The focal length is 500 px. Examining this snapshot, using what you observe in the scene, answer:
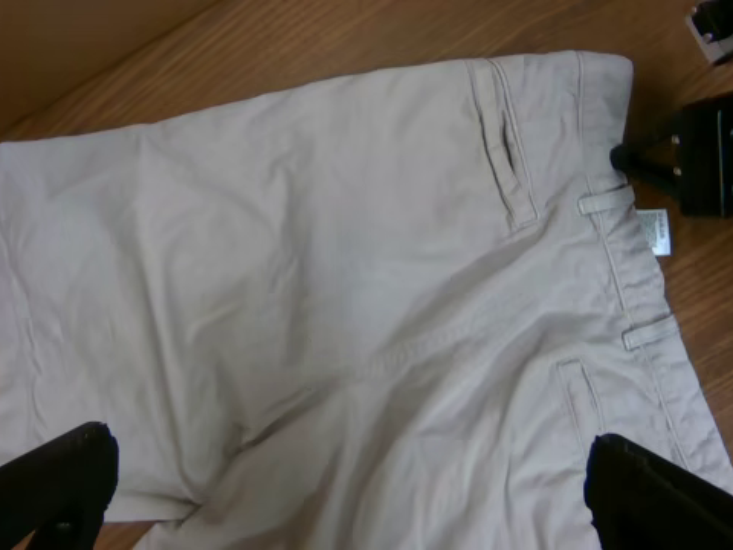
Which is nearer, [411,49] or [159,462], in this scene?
[159,462]

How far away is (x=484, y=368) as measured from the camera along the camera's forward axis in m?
0.38

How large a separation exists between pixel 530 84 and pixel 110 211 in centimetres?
35.1

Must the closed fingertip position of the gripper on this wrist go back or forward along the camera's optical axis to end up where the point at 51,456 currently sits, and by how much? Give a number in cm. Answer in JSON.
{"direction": "back", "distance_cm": 2.0}

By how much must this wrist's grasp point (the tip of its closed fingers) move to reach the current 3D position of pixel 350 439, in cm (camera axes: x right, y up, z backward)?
(-0.9, -8.9, -27.7)

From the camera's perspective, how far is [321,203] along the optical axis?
0.39m

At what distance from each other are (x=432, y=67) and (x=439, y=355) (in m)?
0.23

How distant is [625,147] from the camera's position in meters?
0.38

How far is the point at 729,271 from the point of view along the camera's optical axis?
0.39 m

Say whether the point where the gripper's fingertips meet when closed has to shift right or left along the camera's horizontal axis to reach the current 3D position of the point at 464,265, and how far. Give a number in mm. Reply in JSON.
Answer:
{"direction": "right", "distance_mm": 79}

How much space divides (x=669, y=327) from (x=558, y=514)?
0.17m

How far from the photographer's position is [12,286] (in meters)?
0.38

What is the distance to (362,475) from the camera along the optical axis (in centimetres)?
36.9

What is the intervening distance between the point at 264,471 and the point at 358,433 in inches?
2.95

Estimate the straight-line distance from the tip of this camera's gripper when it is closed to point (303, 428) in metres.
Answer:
0.29

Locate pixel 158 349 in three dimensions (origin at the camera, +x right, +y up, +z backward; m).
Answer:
(-0.160, -0.057, -0.375)

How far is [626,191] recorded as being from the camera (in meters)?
0.40

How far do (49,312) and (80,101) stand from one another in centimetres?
17.0

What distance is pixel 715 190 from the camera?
0.29 m

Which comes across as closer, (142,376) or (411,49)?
(142,376)

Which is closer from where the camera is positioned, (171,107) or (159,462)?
(159,462)

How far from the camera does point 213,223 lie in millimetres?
385

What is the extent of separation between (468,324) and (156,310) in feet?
0.79

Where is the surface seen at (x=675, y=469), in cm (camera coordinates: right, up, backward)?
(4.7, -3.0, -7.6)

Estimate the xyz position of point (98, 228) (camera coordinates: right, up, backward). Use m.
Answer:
(-0.211, 0.037, -0.383)
